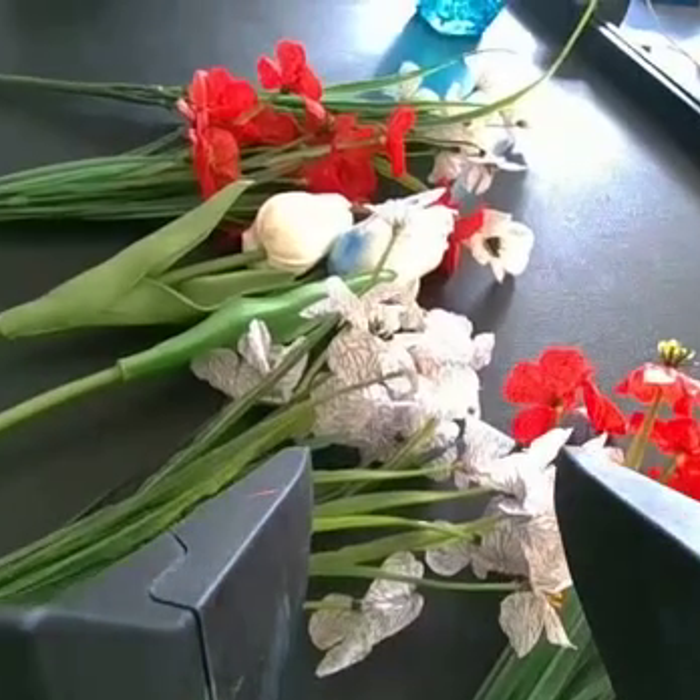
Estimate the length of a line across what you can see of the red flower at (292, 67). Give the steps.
True size ≈ 2.5 cm
Edge pixels: (260, 60), (313, 73)
Size in the image = sqrt((313 - 260)^2 + (73 - 60)^2) = 55 px
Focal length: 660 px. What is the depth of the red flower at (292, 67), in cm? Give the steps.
Distance from the camera = focal length * true size / size in the image = 660 * 2.5 / 55 = 30.0 cm
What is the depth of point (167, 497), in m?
0.176
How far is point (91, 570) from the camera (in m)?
0.165
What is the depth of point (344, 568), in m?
0.182
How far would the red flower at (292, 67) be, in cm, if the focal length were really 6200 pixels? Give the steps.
Distance from the camera = focal length * true size / size in the image = 6200 * 2.5 / 55 = 281.8 cm
